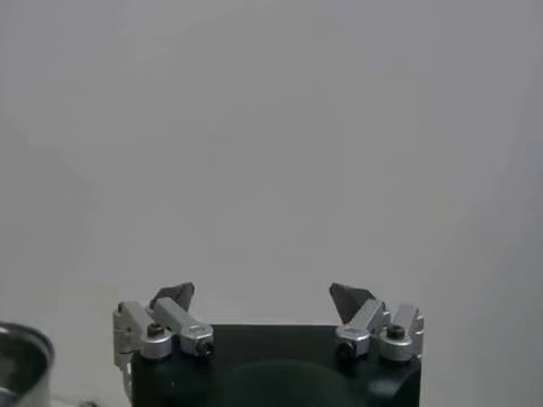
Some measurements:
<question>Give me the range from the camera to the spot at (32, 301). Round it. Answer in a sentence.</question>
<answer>It's about 25 inches away.</answer>
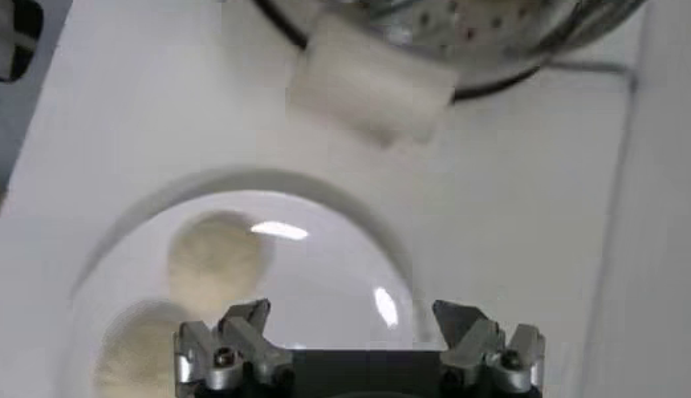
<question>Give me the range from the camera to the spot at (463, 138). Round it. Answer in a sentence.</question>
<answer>It's about 18 inches away.</answer>
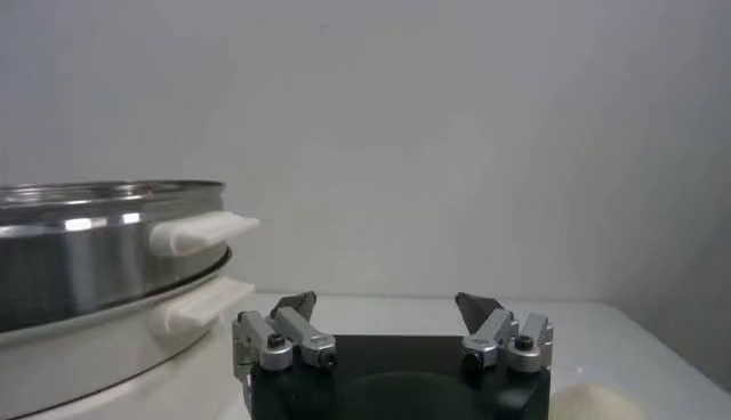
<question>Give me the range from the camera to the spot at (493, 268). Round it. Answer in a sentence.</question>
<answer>It's about 24 inches away.</answer>
